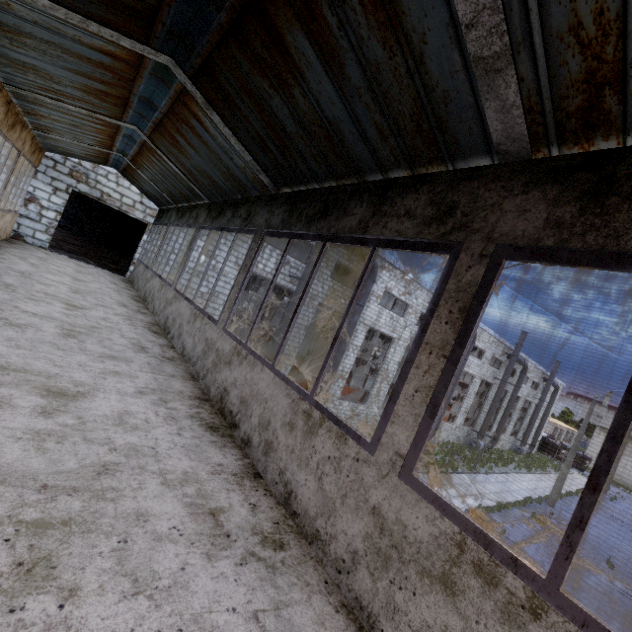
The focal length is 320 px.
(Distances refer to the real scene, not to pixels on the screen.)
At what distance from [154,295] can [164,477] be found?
672cm

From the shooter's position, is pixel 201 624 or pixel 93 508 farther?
pixel 93 508

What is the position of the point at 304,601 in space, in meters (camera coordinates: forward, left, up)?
(1.78, 0.06, -1.61)

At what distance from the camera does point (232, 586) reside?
1695 mm

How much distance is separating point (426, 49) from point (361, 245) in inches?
53.9

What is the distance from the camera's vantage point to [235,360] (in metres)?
3.86

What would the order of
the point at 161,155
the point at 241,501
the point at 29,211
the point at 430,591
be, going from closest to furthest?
the point at 430,591, the point at 241,501, the point at 161,155, the point at 29,211

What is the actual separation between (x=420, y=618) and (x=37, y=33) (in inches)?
235

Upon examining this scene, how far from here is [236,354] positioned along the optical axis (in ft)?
12.8

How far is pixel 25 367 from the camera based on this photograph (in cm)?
295

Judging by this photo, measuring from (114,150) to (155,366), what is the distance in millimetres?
7024

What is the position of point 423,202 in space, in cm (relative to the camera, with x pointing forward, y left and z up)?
(244, -83, 87)

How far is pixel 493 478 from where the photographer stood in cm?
2442

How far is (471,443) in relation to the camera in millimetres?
31156

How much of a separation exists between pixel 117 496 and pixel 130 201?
12.1 meters

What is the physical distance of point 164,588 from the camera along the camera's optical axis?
1.54 metres

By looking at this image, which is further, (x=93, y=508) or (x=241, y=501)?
(x=241, y=501)

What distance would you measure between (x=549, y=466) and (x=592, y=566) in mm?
30492

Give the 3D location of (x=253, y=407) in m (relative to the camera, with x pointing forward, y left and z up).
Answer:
(3.27, 0.65, -0.94)

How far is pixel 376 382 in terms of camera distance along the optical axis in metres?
22.0

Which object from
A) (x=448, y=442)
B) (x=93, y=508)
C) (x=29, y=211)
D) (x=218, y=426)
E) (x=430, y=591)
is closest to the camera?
(x=430, y=591)

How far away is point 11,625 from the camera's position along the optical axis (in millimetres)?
1180
